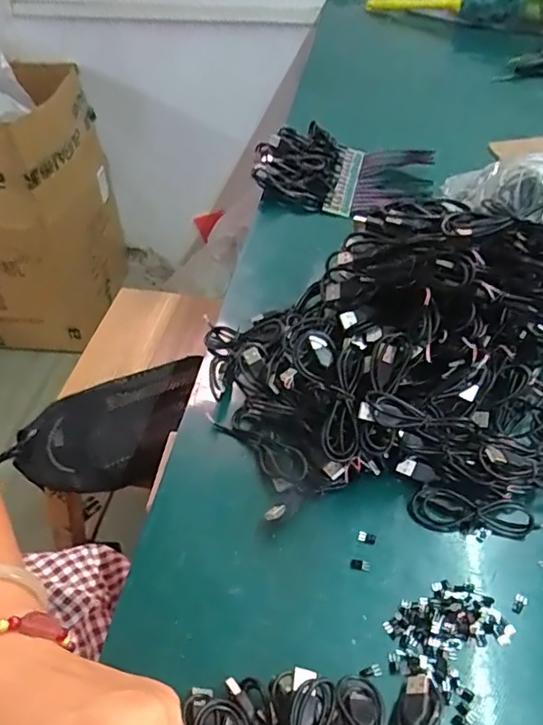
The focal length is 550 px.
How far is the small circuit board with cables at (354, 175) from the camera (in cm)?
69.8
